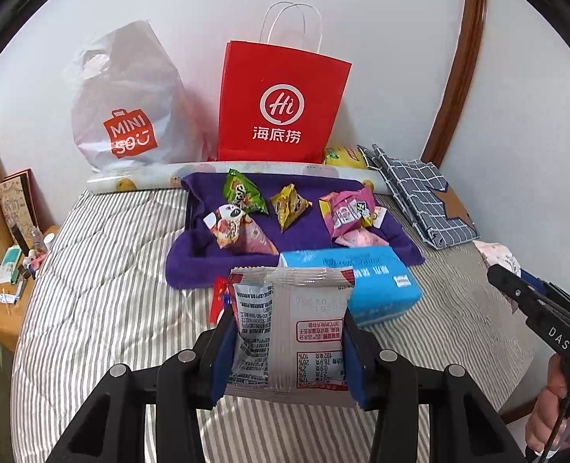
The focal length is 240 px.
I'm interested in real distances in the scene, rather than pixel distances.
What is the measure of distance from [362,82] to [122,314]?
0.685 meters

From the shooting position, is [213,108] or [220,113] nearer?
[220,113]

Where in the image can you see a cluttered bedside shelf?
[6,251]

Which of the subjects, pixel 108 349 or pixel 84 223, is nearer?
pixel 108 349

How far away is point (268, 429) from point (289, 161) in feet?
1.510

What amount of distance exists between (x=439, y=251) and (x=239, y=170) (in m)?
0.415

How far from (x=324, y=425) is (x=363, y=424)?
0.040 metres

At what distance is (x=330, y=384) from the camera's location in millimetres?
84

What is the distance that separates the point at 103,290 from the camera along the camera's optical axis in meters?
0.220

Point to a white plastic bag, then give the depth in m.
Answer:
(127, 107), 0.286 m

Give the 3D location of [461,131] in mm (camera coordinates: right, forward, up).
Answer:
(566, 571, 336)

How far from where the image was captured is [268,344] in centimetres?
8.8

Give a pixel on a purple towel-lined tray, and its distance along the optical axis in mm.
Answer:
(291, 220), 358 mm

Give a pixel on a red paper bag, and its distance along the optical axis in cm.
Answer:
(283, 103), 40.4 cm

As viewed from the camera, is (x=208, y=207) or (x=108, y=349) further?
(x=208, y=207)

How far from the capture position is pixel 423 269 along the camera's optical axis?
0.360m

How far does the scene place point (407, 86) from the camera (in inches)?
21.30

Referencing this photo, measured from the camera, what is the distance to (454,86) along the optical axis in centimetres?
51.7

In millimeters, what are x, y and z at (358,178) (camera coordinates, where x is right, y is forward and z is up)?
(159, 494, 116)

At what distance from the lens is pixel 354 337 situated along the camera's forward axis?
83 mm

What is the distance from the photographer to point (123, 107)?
0.284 meters

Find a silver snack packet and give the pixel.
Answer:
(291,329)

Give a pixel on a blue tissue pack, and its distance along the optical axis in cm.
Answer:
(369, 282), 23.3 cm
